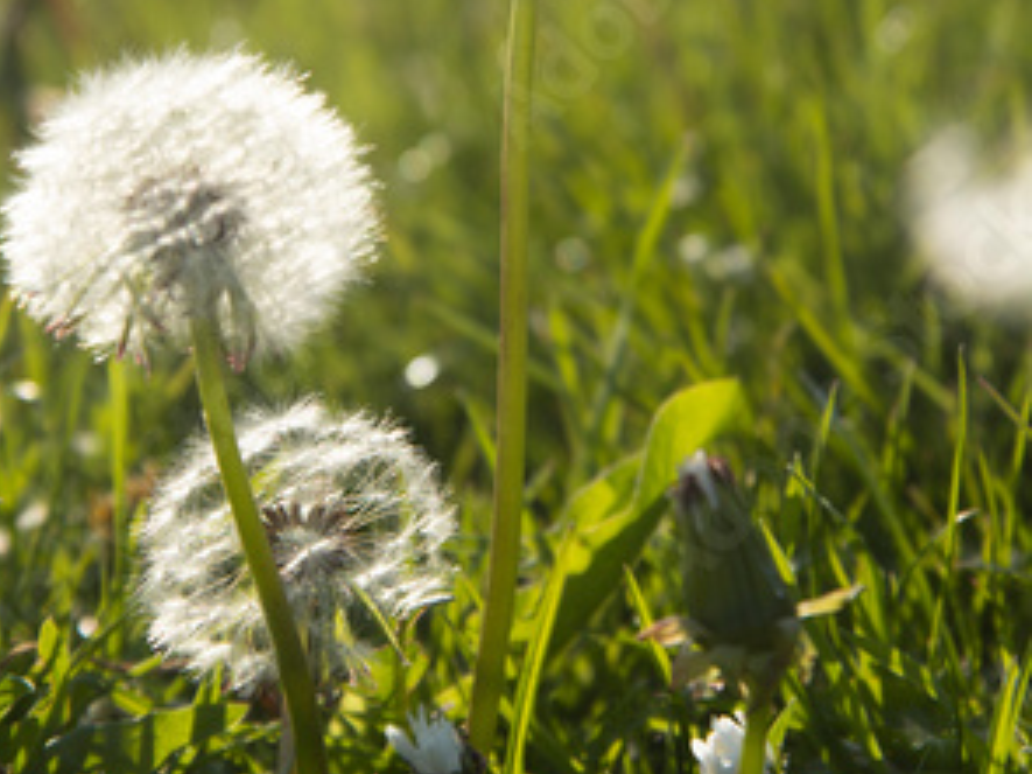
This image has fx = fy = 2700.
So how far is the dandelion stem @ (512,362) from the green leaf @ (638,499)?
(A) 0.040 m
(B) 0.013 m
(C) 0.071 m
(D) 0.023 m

(A) 0.040 m

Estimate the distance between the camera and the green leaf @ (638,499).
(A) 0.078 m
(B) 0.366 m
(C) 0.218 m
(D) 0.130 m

(B) 0.366 m

